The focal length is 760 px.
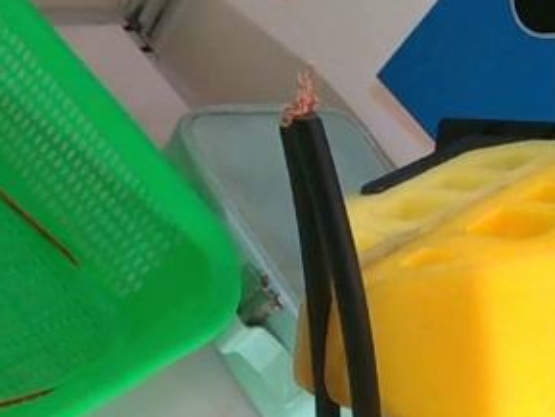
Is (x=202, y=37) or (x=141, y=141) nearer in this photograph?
(x=141, y=141)

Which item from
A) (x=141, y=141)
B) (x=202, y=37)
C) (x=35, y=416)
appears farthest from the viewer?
(x=202, y=37)

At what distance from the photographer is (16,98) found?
53.1 centimetres

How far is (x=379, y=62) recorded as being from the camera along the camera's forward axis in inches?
27.46

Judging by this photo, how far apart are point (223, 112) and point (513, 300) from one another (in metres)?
0.512

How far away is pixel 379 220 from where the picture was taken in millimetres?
112

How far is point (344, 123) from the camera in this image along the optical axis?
0.687m

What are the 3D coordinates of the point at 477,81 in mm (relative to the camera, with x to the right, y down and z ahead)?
(172, -109, 647)

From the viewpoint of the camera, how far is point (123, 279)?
0.509 m

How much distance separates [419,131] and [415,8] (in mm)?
107

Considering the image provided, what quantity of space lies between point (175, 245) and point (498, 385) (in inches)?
16.06

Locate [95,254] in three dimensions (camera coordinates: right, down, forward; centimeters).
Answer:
(-12.0, 3.1, 51.8)

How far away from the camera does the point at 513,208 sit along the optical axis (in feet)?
0.340

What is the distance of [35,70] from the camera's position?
52.1 centimetres

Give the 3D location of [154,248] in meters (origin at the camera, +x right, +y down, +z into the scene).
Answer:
(-0.078, 0.027, 0.495)

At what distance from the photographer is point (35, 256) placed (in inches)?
20.15

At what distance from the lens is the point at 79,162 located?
514 millimetres

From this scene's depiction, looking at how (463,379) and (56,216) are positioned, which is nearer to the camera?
(463,379)

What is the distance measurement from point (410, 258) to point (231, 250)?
1.258 ft

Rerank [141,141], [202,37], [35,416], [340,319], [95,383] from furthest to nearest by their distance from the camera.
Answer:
[202,37] > [141,141] > [95,383] > [35,416] > [340,319]

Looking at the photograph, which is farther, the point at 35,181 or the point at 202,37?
the point at 202,37

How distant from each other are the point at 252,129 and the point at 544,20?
17.88 inches

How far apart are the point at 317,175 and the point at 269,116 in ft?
1.795
